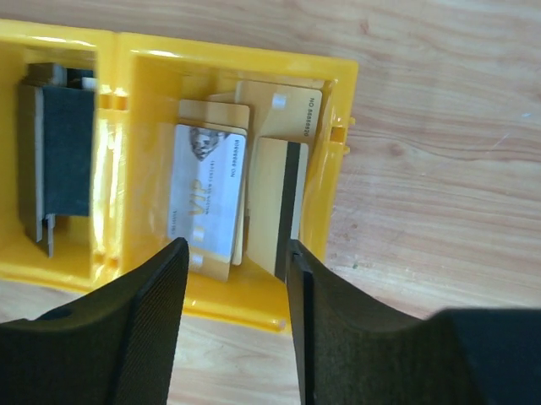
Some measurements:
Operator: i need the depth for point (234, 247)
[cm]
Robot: 25.8 cm
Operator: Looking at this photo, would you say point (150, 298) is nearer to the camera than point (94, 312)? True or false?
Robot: false
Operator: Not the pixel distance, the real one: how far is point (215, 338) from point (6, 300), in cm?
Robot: 19.0 cm
